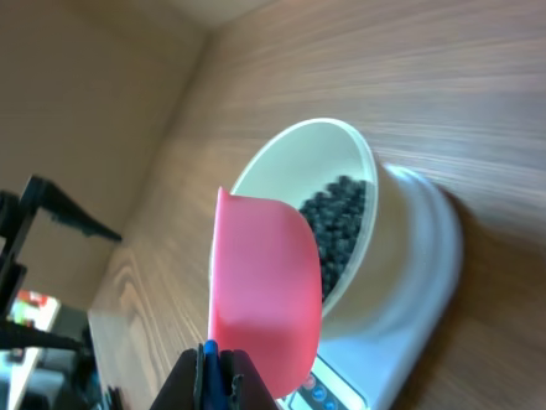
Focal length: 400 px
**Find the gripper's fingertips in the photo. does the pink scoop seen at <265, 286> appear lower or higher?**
higher

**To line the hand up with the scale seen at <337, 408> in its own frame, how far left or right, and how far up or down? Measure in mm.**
right: 88; down: 174

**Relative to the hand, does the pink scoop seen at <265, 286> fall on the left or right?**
right

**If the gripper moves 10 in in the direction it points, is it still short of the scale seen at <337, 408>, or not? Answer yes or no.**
no

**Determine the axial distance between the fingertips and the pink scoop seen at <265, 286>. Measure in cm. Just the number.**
3.1

